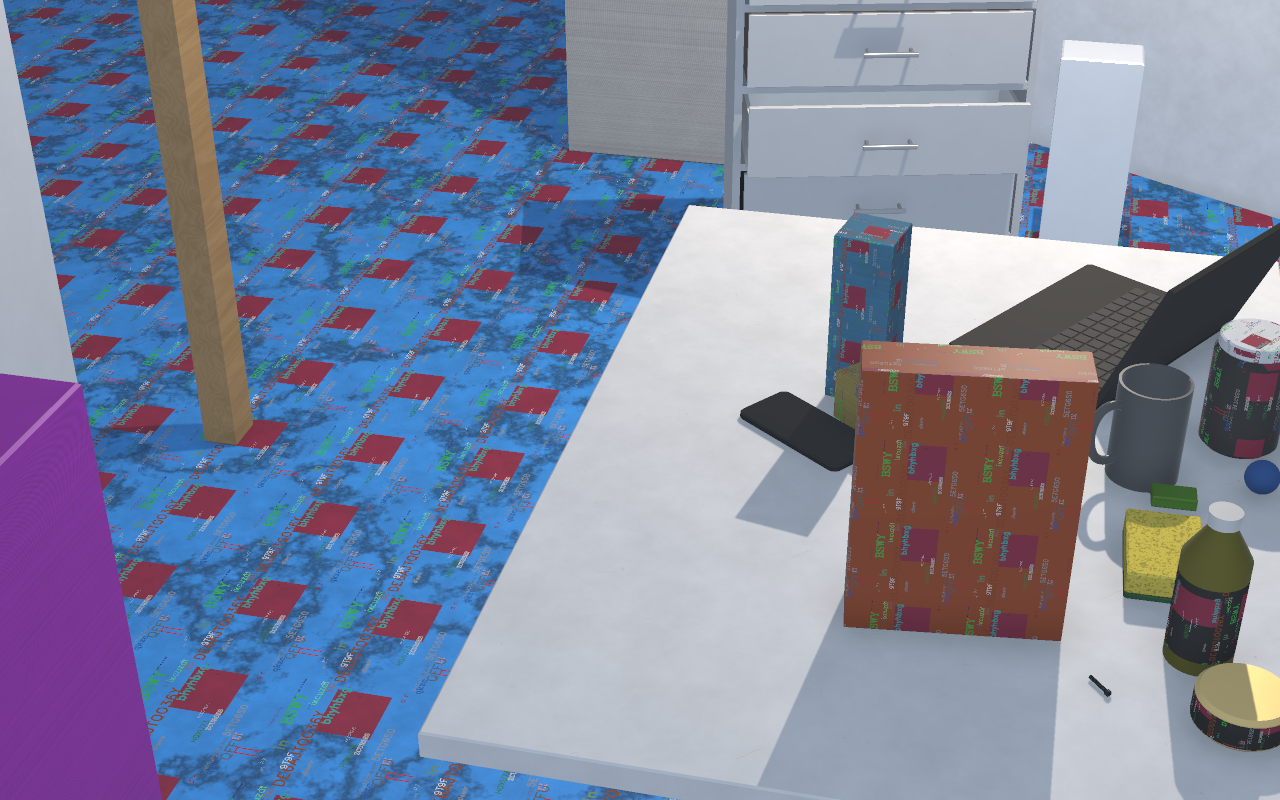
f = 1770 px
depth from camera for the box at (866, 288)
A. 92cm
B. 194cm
B

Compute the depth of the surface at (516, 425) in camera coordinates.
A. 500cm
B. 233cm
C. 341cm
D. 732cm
C

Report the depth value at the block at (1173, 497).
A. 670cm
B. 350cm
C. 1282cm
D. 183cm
D

